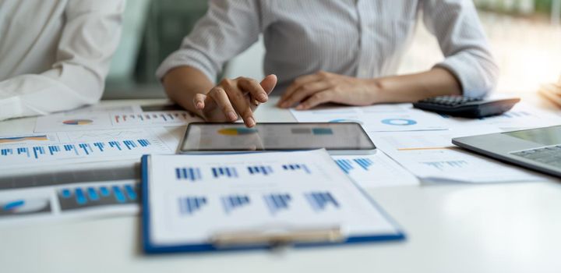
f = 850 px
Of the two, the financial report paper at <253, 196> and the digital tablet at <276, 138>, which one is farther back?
the digital tablet

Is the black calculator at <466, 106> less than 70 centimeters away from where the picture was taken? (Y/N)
N

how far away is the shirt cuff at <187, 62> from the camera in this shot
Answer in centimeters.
approx. 140.2 centimeters

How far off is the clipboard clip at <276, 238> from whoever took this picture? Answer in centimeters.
approx. 72.2 centimeters

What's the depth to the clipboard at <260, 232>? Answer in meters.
approx. 0.726 meters

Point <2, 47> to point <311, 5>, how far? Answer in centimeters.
approx. 52.9 centimeters

